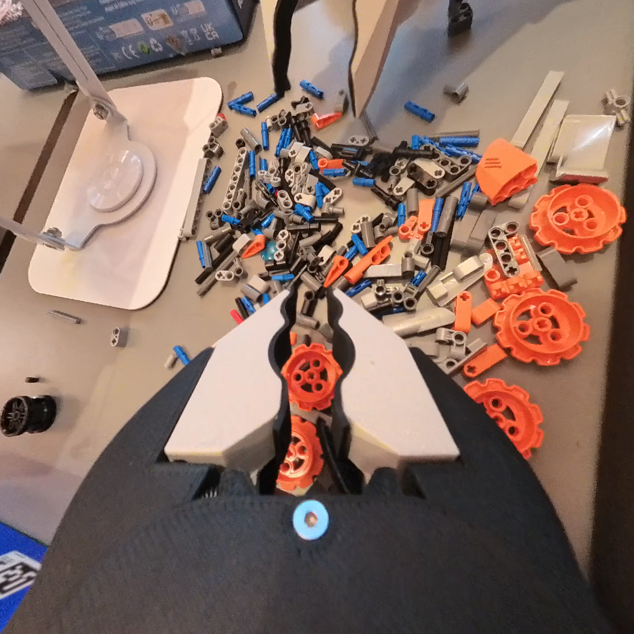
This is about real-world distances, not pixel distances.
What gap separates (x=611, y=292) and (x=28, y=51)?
561 mm

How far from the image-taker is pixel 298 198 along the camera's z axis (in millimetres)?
208

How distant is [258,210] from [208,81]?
0.514 ft

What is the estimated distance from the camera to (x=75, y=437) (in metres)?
0.219

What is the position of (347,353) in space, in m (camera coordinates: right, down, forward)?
(0.010, 0.012, 0.096)

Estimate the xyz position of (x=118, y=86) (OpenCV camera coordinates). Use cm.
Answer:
(-21.4, -24.8, 30.9)

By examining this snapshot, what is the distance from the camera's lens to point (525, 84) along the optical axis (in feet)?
0.615

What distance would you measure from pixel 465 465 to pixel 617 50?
269 millimetres

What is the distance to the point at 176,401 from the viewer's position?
0.075 metres

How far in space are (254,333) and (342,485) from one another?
0.110m

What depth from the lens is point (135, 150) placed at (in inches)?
10.47

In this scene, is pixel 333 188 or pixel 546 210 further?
pixel 333 188

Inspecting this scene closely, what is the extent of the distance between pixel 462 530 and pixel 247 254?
0.200 metres

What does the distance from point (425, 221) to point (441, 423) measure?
14.1cm

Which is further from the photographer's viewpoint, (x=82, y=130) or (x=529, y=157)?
(x=82, y=130)

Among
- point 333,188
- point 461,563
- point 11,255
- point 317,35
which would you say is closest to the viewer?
point 461,563

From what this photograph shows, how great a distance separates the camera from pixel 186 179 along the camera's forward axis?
0.809 feet

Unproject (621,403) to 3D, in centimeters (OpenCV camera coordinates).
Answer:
(13.8, 3.9, 13.1)

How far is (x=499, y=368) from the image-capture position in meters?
0.155

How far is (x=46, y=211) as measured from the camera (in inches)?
11.56

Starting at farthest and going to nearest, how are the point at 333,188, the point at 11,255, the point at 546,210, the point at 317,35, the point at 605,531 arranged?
1. the point at 11,255
2. the point at 317,35
3. the point at 333,188
4. the point at 546,210
5. the point at 605,531

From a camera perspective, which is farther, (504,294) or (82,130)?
(82,130)

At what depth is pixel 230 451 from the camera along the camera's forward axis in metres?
0.063
